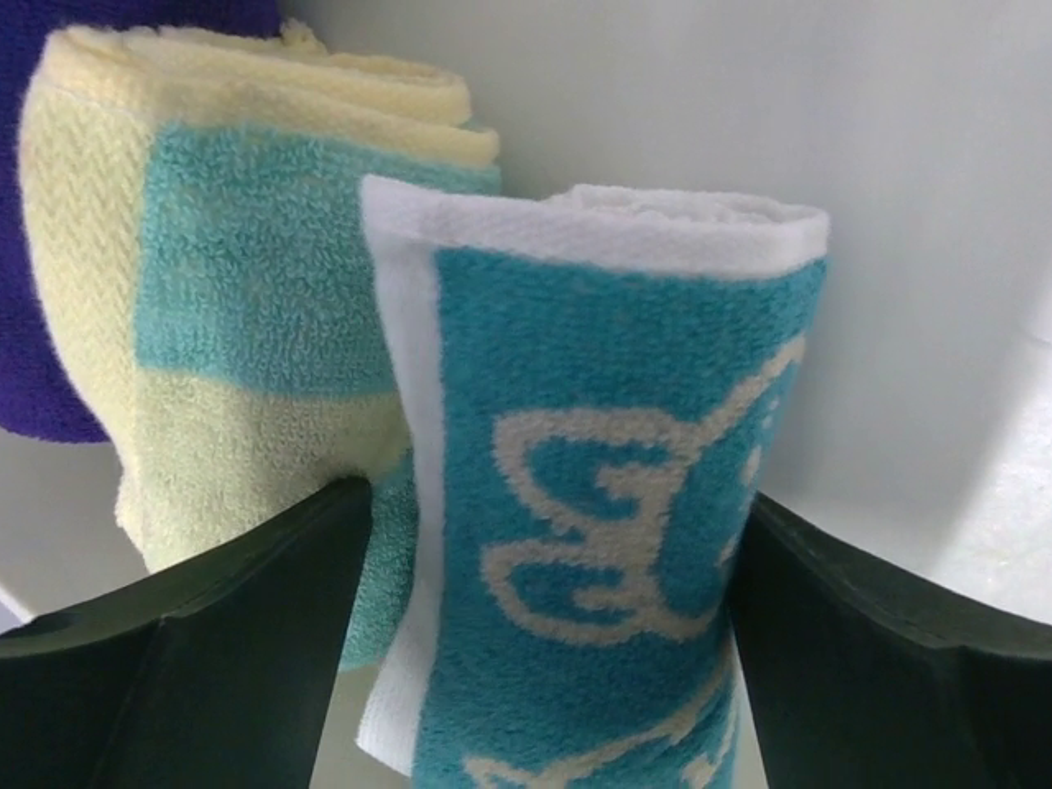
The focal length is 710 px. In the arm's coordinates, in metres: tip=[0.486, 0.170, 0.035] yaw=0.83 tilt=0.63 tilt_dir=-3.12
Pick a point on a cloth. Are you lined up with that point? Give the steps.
Cloth: pixel (595, 313)
Going straight down, the gripper lands at: (541, 494)
Error right in the picture: about 0.026 m
Error up in the picture: about 0.053 m
Picture right, in the arm's axes = (cos(yaw), sin(yaw)) = (cos(0.83), sin(0.83)) = (0.675, 0.738)
Picture up, in the arm's axes = (-sin(yaw), cos(yaw)) = (-0.738, 0.675)
Move = error right * picture right + error up * picture up = 0.026 * (0.675, 0.738) + 0.053 * (-0.738, 0.675) = (-0.022, 0.055) m
Target = tip + move = (0.486, 0.170) + (-0.022, 0.055) = (0.464, 0.225) m
Length of the move = sqrt((-0.022)^2 + 0.055^2) = 0.059 m
Lined up (within 0.02 m)? 0.059 >= 0.02, so no
